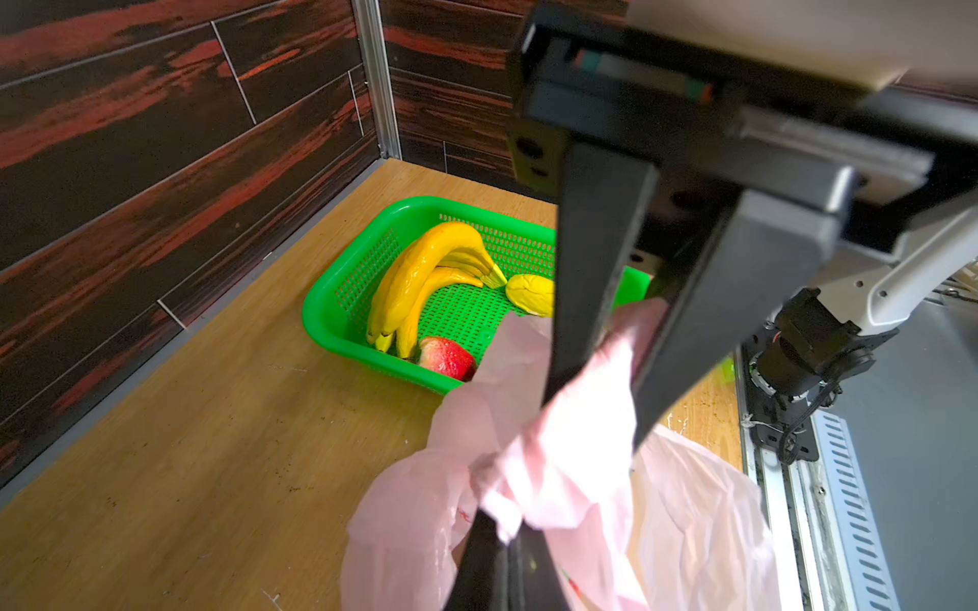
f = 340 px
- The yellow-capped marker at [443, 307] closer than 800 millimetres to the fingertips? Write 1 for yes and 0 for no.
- I don't see a yellow-capped marker.
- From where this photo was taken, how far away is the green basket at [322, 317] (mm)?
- 369 millimetres
